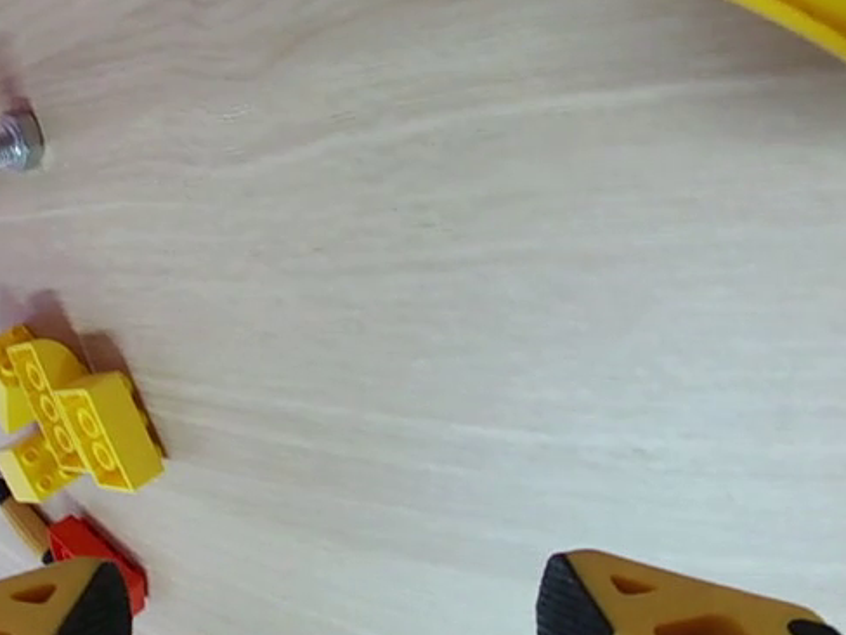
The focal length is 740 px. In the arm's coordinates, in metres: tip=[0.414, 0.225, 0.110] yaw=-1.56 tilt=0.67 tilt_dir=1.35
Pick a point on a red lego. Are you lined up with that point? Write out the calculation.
Red lego: pixel (75, 538)
Where the gripper would land if it went straight down: (587, 327)
Offset right in the image ~ -0.250 m
Offset up in the image ~ -0.207 m
Image right, in the arm's axes = (cos(yaw), sin(yaw)) = (cos(-1.56), sin(-1.56)) = (0.011, -1.000)
Image up, in the arm's axes = (-sin(yaw), cos(yaw)) = (1.000, 0.011)
Move = offset right * image right + offset up * image up = -0.250 * (0.011, -1.000) + (-0.207) * (1.000, 0.011) = (-0.210, 0.248) m
Goal = tip + move = (0.414, 0.225) + (-0.210, 0.248) = (0.204, 0.473) m
Distance to move = sqrt((-0.210)**2 + 0.248**2) = 0.325 m
Lined up (within 0.02 m)? 0.325 >= 0.02, so no
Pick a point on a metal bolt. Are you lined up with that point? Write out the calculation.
Metal bolt: pixel (13, 146)
Where the gripper would land if it went straight down: (587, 327)
Offset right in the image ~ -0.228 m
Offset up in the image ~ 0.018 m
Image right, in the arm's axes = (cos(yaw), sin(yaw)) = (cos(-1.56), sin(-1.56)) = (0.011, -1.000)
Image up, in the arm's axes = (-sin(yaw), cos(yaw)) = (1.000, 0.011)
Move = offset right * image right + offset up * image up = -0.228 * (0.011, -1.000) + 0.018 * (1.000, 0.011) = (0.015, 0.228) m
Goal = tip + move = (0.414, 0.225) + (0.015, 0.228) = (0.429, 0.453) m
Distance to move = sqrt(0.015**2 + 0.228**2) = 0.228 m
Lined up (within 0.02 m)? 0.228 >= 0.02, so no
